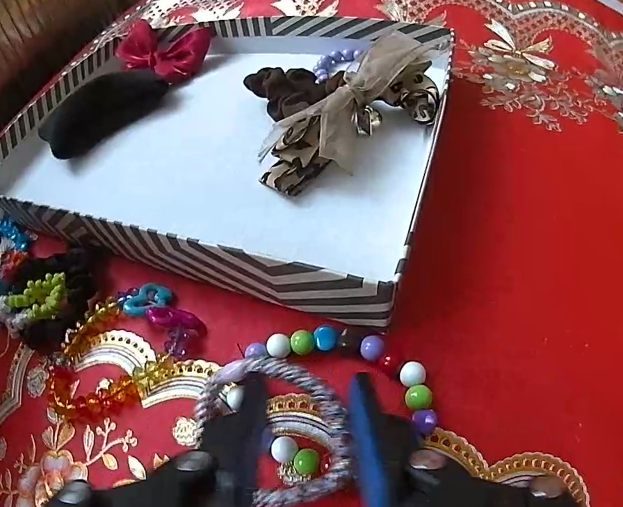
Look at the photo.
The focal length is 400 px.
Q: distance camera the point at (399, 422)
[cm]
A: 9.2 centimeters
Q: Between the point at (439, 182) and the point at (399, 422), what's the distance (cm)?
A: 14.0 centimeters
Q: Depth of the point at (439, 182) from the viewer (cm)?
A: 19.8 centimeters
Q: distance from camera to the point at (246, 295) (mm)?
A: 170 millimeters
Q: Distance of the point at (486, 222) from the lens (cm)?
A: 18.0 centimeters
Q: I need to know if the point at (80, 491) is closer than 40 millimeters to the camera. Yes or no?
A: No
